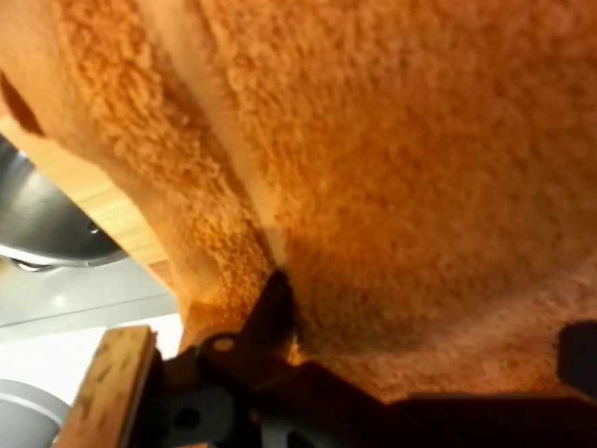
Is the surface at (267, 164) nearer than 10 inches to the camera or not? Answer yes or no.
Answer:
yes
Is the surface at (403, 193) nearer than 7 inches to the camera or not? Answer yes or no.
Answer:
yes
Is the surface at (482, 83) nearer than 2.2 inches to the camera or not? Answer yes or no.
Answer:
no
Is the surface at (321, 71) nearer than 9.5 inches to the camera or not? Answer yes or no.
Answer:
yes
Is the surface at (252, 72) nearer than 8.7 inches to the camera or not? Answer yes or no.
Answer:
yes
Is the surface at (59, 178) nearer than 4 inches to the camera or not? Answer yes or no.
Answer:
no
